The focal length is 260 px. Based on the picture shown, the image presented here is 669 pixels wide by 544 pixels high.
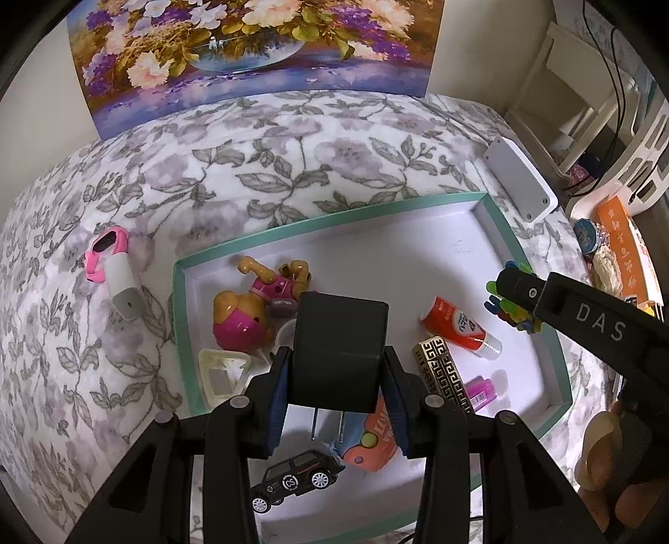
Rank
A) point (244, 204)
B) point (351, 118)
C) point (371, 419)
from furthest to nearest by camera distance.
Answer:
point (351, 118)
point (244, 204)
point (371, 419)

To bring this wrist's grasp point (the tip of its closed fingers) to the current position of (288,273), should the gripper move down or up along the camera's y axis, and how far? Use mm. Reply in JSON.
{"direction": "up", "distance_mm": 45}

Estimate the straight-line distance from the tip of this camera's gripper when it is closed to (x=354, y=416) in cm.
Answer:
5.0

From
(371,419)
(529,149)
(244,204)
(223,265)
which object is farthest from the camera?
(529,149)

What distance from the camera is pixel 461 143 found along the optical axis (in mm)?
277

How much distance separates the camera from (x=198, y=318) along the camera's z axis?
0.18 metres

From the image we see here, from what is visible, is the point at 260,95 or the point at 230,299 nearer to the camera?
the point at 230,299

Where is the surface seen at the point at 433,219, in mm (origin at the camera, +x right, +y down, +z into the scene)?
(95, -64, 225)

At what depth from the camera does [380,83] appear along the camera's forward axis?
0.30m

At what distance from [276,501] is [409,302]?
17.3cm

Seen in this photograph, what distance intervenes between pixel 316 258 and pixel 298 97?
0.879ft

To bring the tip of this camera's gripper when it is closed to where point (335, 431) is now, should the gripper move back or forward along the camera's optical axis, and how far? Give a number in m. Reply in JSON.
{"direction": "forward", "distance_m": 0.028}

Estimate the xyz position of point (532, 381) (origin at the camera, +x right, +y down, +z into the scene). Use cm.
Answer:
(18.7, 8.8, 17.5)

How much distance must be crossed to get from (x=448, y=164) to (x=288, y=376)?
28.8 cm

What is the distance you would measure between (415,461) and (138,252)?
0.30 meters

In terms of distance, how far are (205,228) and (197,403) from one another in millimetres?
149

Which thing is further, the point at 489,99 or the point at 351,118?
the point at 489,99

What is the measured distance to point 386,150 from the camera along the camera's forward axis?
25.7cm

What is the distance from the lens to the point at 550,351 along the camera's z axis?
6.72 inches

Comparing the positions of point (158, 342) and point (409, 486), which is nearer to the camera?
point (409, 486)

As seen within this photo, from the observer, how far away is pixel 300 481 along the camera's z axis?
0.394ft

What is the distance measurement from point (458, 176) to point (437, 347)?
20.5 centimetres

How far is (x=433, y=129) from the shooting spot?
11.14 inches

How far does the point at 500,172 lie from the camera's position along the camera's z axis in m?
0.26

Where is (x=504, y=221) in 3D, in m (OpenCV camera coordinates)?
(0.164, -0.063, 0.201)

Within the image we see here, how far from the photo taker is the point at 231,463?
4.9 cm

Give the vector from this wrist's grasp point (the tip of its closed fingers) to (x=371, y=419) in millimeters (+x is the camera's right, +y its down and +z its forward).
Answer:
(24, 47, 13)
